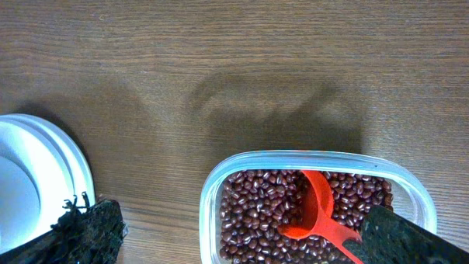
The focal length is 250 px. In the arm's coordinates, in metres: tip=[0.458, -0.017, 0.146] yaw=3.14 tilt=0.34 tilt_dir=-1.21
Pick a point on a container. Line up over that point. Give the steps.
Container: at (413, 204)
Where the gripper would land: (261, 161)
Gap right in the image ≈ 0.103 m
Gap up in the image ≈ -0.028 m
Image right, in the arm's axes = (cos(yaw), sin(yaw)) = (cos(3.14), sin(3.14)) = (-1.000, 0.002)
Image up, in the arm's axes = (-sin(yaw), cos(yaw)) = (-0.002, -1.000)
Move = gap right * image right + gap up * image up = 0.103 * (-1.000, 0.002) + (-0.028) * (-0.002, -1.000) = (-0.103, 0.028) m
Target = tip + move = (0.458, -0.017) + (-0.103, 0.028) = (0.355, 0.011) m
Distance to move = sqrt((-0.103)^2 + 0.028^2) = 0.107 m
Lined up before moving (within 0.02 m)? 0.107 >= 0.02, so no
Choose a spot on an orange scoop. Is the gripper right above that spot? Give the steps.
Orange scoop: at (318, 224)
Where the gripper would land: (261, 161)
Gap right in the image ≈ 0.042 m
Gap up in the image ≈ -0.049 m
Image right, in the arm's axes = (cos(yaw), sin(yaw)) = (cos(3.14), sin(3.14)) = (-1.000, 0.002)
Image up, in the arm's axes = (-sin(yaw), cos(yaw)) = (-0.002, -1.000)
Move = gap right * image right + gap up * image up = 0.042 * (-1.000, 0.002) + (-0.049) * (-0.002, -1.000) = (-0.042, 0.049) m
Target = tip + move = (0.458, -0.017) + (-0.042, 0.049) = (0.416, 0.032) m
Distance to move = sqrt((-0.042)^2 + 0.049^2) = 0.065 m
Lined up (within 0.02 m)? 0.065 >= 0.02, so no
